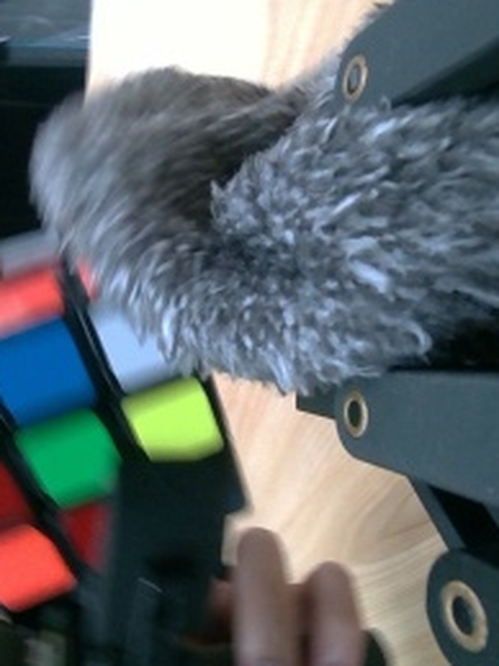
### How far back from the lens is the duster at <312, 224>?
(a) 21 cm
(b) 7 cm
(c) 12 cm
(b)

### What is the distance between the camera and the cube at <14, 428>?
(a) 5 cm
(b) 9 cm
(b)

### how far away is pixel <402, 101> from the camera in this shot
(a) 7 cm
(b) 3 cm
(a)

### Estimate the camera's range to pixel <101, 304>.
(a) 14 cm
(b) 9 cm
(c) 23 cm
(b)

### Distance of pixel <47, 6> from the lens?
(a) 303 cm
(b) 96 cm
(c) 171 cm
(c)

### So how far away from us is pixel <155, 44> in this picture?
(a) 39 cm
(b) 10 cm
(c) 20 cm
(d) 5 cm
(a)

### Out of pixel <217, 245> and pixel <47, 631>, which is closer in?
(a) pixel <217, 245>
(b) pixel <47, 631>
(a)

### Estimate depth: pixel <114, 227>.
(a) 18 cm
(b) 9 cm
(b)

